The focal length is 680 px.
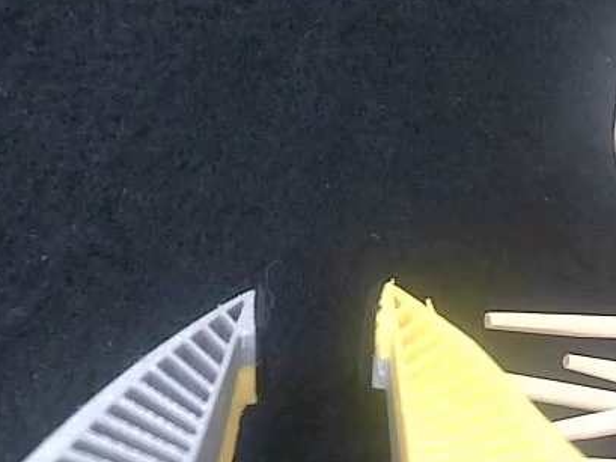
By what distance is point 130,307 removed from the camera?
152 mm

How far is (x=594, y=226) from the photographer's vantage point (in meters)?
0.175

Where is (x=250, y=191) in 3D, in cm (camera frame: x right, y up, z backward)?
(-1.3, 0.9, -16.2)

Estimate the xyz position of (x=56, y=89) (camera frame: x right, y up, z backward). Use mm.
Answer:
(-57, 32, -159)

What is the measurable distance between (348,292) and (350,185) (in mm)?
26

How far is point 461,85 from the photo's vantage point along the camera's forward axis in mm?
176

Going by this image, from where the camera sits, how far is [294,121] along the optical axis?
0.167 m

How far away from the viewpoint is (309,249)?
16.1 cm

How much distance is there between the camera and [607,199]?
6.96 inches

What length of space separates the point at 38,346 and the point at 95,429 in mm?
55

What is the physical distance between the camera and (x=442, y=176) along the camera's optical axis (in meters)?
0.171

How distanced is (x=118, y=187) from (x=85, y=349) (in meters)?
0.036

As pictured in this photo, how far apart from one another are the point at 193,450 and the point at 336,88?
0.101m

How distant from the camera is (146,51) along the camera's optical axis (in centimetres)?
16.4

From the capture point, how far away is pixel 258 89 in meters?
0.167

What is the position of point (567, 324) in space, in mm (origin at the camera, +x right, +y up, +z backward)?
(64, -23, -167)

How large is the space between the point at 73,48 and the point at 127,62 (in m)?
0.012
